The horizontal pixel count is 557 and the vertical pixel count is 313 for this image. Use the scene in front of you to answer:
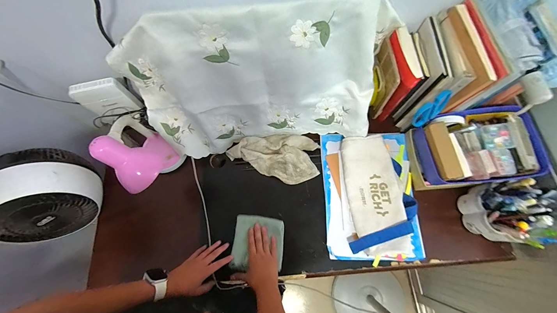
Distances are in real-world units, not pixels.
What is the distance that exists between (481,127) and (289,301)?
1176 mm

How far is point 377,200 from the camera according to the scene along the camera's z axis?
26.36 inches

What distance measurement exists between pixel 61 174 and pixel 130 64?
31.9cm

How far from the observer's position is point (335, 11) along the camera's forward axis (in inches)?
19.99

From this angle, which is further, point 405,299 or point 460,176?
point 405,299

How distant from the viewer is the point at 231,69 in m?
0.584

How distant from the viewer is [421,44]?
60.1 cm

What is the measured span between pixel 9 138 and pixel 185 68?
727 millimetres

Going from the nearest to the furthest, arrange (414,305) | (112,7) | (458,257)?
(112,7)
(458,257)
(414,305)

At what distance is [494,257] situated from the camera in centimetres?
63.9

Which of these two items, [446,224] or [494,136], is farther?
[446,224]

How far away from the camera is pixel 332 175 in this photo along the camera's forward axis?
28.55 inches

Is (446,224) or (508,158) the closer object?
(508,158)

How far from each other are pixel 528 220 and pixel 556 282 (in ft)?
0.791

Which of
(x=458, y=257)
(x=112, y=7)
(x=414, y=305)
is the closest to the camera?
(x=112, y=7)

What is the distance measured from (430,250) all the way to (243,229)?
1.742 feet

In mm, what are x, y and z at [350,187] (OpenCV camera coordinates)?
(212, 90, 692)

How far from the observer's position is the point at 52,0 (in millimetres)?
529

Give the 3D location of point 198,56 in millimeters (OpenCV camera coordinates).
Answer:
(-191, -238, 559)

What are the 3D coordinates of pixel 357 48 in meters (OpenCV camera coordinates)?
(0.188, -0.258, 0.558)

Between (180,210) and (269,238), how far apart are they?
1.141 ft

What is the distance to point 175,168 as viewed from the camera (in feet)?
2.407

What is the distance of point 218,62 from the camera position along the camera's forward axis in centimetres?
57.4
